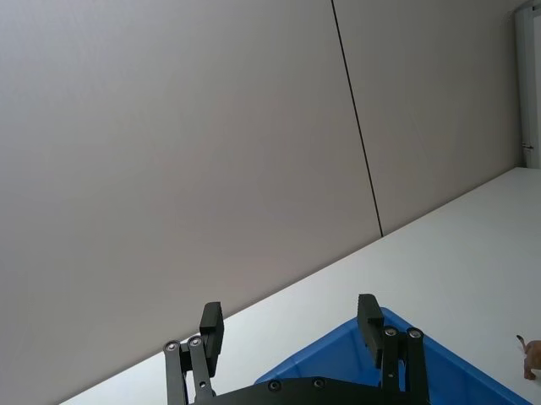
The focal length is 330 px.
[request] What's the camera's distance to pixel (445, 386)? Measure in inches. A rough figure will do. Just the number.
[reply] 13
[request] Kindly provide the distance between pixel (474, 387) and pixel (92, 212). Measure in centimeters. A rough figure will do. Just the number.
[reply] 49
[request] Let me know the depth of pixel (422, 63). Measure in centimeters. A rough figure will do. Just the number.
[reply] 65
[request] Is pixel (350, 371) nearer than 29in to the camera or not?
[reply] yes
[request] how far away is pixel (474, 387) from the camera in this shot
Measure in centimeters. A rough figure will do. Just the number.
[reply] 29
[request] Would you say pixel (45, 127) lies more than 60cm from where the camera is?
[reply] no
